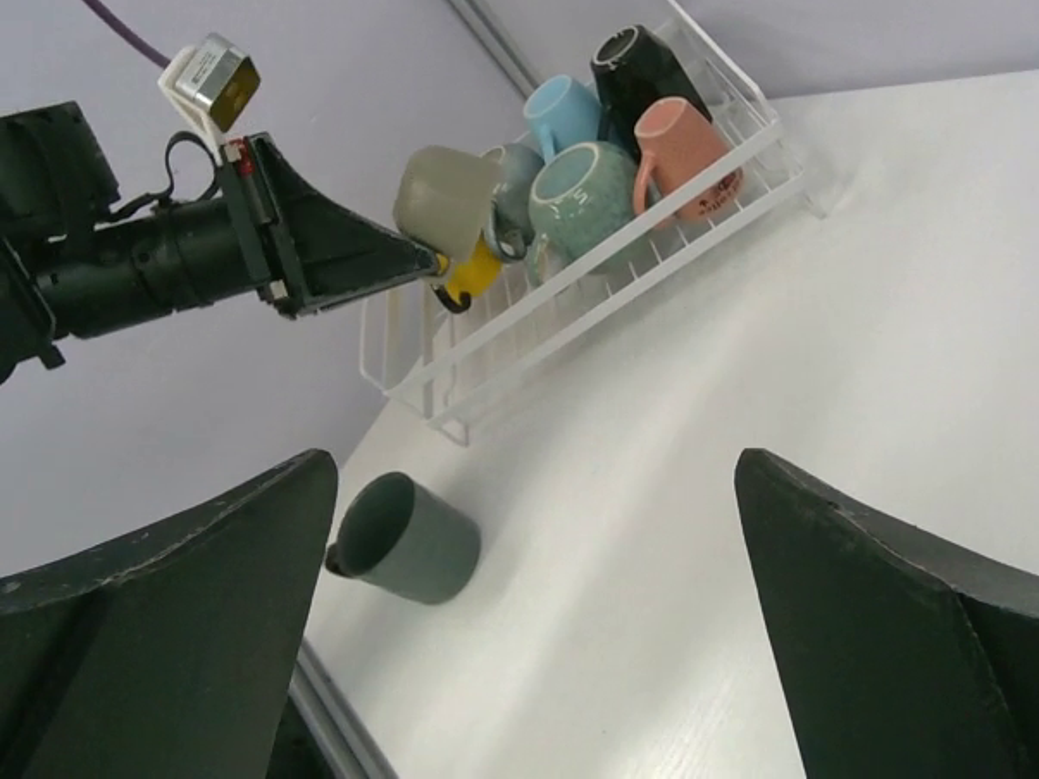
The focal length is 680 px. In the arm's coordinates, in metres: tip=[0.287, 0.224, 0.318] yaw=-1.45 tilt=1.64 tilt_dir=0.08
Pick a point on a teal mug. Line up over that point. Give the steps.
Teal mug: at (579, 200)
Where the gripper would land: (893, 769)
Offset right in the picture ≈ -0.079 m
Offset up in the picture ≈ 0.402 m
Picture right, in the arm's axes = (cos(yaw), sin(yaw)) = (cos(-1.45), sin(-1.45)) = (0.121, -0.993)
Picture up, in the arm's axes = (-sin(yaw), cos(yaw)) = (0.993, 0.121)
Move = offset right × picture right + offset up × picture up = -0.079 × (0.121, -0.993) + 0.402 × (0.993, 0.121) = (0.390, 0.127) m
Goal = tip + move = (0.287, 0.224) + (0.390, 0.127) = (0.677, 0.351) m
Distance to move = √(0.390² + 0.127²) = 0.410 m
Lined up before the move (within 0.02 m)? 0.410 ≥ 0.02, so no
